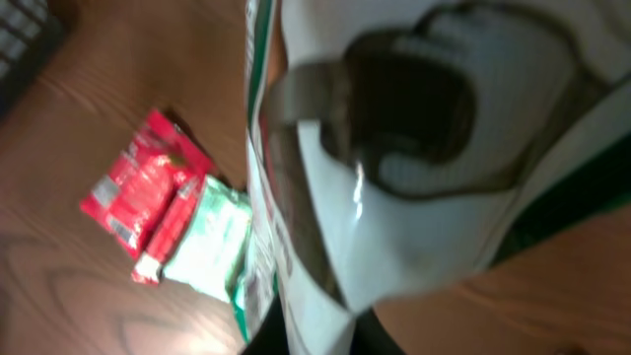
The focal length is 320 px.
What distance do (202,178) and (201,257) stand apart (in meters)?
0.100

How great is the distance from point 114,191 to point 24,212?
0.518 feet

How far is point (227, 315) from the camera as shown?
393 mm

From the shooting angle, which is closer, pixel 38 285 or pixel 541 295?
pixel 541 295

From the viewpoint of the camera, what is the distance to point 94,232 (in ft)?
1.400

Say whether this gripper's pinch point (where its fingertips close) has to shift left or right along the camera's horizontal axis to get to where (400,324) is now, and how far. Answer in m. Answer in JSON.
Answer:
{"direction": "right", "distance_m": 0.105}

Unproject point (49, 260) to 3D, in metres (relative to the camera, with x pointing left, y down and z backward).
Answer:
(0.351, 0.113, -0.423)

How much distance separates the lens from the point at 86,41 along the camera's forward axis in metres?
0.491

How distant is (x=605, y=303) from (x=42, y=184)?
2.412 ft

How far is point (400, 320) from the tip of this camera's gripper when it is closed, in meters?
0.332

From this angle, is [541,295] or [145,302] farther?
[145,302]

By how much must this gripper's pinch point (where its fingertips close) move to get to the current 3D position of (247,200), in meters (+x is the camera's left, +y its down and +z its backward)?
(0.082, -0.003, -0.312)

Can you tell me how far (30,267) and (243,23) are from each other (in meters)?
0.449

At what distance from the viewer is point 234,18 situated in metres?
0.482

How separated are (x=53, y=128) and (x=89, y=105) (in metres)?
0.061

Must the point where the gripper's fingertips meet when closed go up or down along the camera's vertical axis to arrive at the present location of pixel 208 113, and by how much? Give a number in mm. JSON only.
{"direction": "up", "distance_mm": 122}

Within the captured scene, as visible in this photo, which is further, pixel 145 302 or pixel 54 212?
pixel 54 212

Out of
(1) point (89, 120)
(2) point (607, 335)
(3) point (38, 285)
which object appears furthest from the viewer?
(1) point (89, 120)

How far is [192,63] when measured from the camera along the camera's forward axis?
470 millimetres

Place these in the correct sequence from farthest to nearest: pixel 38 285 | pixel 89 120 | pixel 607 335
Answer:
pixel 89 120 → pixel 38 285 → pixel 607 335

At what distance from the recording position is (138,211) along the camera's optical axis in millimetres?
396

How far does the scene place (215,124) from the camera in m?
0.447

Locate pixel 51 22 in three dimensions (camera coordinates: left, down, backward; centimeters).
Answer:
(38.3, -22.6, -46.5)

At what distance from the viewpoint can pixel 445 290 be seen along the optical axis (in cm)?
38.2

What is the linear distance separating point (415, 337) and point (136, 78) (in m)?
0.517

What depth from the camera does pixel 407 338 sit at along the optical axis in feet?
1.225

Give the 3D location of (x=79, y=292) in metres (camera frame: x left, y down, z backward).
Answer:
(0.303, 0.152, -0.412)
